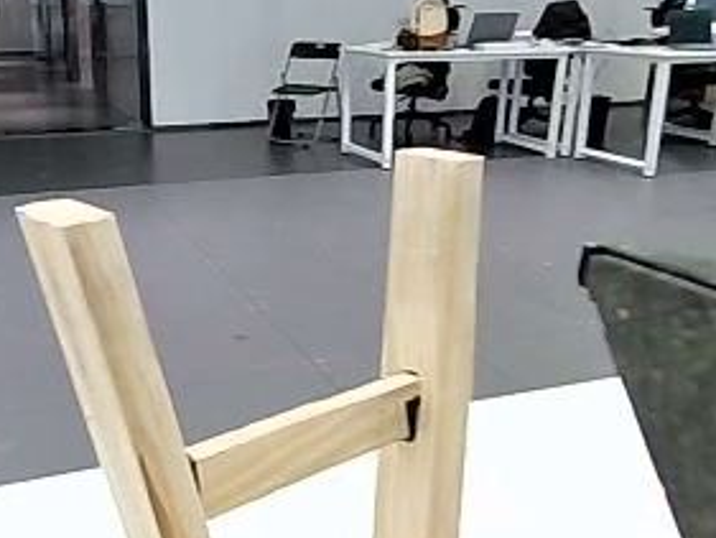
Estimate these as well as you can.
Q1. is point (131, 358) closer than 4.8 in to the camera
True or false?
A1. False

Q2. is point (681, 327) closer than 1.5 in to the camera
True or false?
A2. False

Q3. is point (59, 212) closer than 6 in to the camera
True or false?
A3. False

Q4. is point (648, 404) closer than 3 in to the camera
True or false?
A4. False

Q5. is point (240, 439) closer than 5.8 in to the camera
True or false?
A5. False

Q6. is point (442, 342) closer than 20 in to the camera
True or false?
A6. True

